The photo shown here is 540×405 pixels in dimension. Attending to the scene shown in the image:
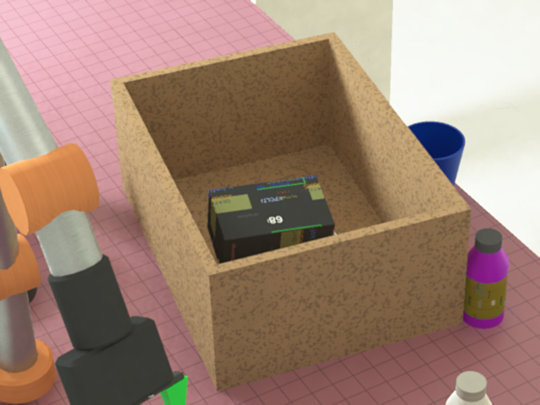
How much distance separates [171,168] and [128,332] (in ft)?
2.204

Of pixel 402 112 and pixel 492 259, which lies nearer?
pixel 492 259

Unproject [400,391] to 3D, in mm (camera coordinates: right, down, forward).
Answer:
(144, 209, 1585)

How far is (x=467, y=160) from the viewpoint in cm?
322.7

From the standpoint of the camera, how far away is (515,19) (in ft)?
12.150

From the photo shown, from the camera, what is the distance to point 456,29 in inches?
144.67

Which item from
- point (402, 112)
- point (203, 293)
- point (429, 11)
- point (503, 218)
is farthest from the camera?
point (429, 11)

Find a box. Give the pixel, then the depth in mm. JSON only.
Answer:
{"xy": [267, 217], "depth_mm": 1613}

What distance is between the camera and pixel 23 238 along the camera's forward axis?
150.9 cm

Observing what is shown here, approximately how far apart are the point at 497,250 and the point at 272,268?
0.881ft

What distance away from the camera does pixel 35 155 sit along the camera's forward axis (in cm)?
118.9

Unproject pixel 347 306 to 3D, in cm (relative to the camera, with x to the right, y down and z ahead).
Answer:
(8.5, 11.5, 158.5)

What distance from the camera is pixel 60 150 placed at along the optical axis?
3.911 ft

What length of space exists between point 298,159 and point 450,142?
21.3 centimetres

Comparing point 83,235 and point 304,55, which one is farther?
point 304,55

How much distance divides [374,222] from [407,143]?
181 millimetres

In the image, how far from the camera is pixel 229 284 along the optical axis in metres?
1.506

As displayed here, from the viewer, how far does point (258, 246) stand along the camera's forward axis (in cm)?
160.7
